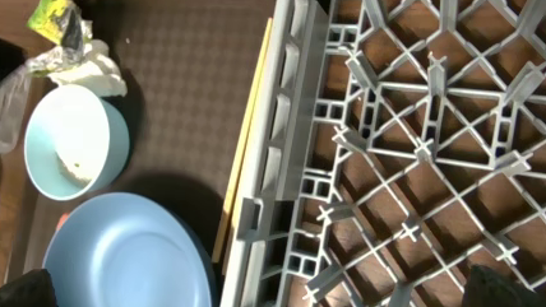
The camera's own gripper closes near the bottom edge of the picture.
Question: Determine the axial distance between the fingertips and the bowl at (78, 140). (in m)
Answer: 0.349

Question: How much left-right adjustment before the fingers are lined up with the bowl at (78, 140) (m)? Use signs: + is right.
Answer: -0.207

